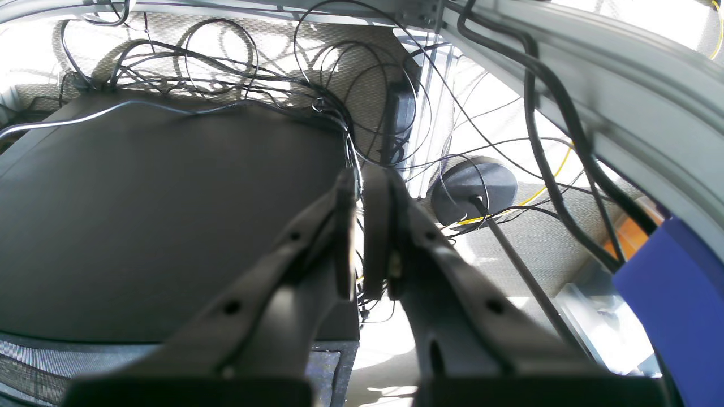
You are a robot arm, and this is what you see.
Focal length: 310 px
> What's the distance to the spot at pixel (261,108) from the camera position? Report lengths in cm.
about 60.6 centimeters
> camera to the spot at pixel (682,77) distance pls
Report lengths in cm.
about 14.4 centimeters
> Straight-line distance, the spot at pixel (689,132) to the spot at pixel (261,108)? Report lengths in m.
about 0.610 meters
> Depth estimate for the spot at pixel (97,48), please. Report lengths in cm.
about 54.1 centimeters
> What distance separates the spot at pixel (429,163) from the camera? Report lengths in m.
about 0.705 meters
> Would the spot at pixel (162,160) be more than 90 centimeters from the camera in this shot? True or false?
false
